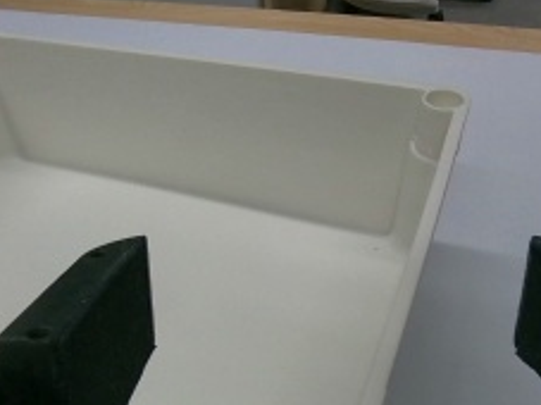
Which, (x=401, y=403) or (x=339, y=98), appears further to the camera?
(x=339, y=98)

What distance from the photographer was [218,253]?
26.5 cm

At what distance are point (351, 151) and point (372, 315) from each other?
7.8 cm

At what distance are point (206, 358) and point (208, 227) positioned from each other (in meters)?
0.082

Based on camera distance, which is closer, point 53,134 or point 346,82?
point 346,82

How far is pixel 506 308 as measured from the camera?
225 mm

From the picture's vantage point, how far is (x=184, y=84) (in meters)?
0.266

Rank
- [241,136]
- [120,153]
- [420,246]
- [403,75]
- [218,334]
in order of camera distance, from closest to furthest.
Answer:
1. [420,246]
2. [218,334]
3. [241,136]
4. [120,153]
5. [403,75]

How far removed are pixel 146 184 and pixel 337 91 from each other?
0.441ft

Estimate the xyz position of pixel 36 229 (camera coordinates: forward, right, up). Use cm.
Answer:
(29.1, -12.9, -1.5)

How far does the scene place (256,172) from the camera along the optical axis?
0.906ft

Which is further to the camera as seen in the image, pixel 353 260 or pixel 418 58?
pixel 418 58

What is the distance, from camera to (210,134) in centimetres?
27.5

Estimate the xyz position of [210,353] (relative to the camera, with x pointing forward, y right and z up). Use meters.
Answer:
(0.219, -0.025, -0.065)

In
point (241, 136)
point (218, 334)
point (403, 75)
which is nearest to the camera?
point (218, 334)

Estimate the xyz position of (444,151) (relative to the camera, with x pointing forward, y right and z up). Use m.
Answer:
(0.184, 0.062, 0.018)

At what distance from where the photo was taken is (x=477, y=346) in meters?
0.211

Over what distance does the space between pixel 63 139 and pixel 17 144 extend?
1.61 inches

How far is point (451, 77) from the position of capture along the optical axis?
383 mm

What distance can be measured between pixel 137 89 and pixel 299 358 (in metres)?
0.163

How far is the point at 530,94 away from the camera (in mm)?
357

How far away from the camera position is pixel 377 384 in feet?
0.383

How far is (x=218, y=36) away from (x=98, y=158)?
0.205 metres
